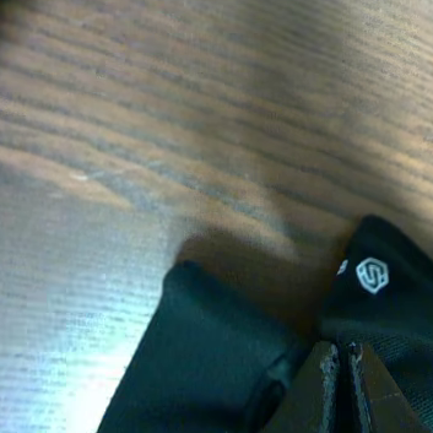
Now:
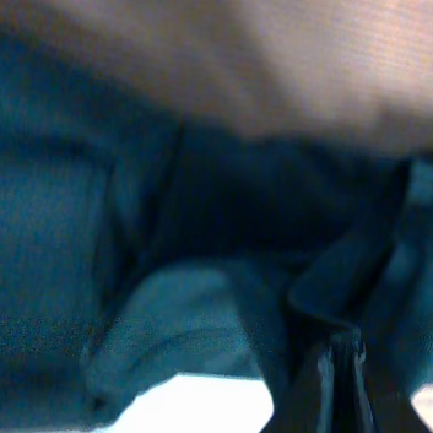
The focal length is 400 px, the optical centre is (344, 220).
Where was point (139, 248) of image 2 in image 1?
out of view
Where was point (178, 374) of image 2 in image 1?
out of view
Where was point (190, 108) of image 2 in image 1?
hidden
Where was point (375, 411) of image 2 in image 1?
on the gripper
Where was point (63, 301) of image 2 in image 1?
out of view
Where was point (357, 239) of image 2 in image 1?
out of view
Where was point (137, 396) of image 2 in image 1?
out of view
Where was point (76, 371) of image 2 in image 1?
out of view
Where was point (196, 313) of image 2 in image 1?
out of view
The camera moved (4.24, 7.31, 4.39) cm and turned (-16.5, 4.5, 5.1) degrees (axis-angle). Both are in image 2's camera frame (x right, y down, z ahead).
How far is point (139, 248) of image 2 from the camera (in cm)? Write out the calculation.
In image 1: out of view, so can't triangulate
Depth by eye ≈ 18.7 cm
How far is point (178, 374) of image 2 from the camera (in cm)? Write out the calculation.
In image 1: out of view, so can't triangulate
Depth by eye ≈ 20.7 cm
